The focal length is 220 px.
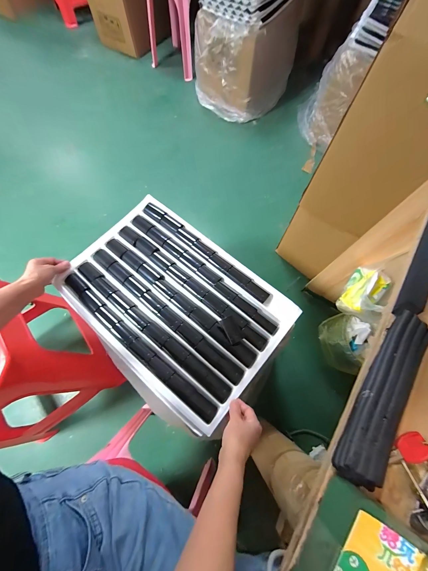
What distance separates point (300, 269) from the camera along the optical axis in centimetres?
109.8

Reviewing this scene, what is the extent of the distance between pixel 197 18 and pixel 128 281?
163.1 centimetres

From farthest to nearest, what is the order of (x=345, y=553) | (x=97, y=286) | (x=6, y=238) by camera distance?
(x=6, y=238), (x=97, y=286), (x=345, y=553)

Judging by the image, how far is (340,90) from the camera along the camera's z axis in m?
1.181

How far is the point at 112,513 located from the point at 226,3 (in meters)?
1.953

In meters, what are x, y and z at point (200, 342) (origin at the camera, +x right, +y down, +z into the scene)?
(-0.029, 0.126, 0.497)

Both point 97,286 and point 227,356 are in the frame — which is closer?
point 227,356

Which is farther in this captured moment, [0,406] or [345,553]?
[0,406]

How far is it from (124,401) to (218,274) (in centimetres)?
70.5

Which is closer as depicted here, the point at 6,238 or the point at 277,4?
the point at 277,4

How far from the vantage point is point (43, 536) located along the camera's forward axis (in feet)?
0.858

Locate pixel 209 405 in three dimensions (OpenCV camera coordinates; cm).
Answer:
(-0.9, 24.6, 45.8)

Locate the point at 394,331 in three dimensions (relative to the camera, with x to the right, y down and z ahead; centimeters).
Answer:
(23.4, 6.0, 29.1)

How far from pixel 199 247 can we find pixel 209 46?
1384mm

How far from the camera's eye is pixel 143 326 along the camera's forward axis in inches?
20.04

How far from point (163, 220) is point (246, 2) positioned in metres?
1.329

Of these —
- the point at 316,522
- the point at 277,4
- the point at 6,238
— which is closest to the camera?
the point at 316,522

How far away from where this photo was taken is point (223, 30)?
1.207 meters

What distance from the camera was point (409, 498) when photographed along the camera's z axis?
244 millimetres

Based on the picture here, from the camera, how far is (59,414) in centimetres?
71.8

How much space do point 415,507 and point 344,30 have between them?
2.604 m

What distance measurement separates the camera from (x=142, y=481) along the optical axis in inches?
15.05

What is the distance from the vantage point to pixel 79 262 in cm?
56.2
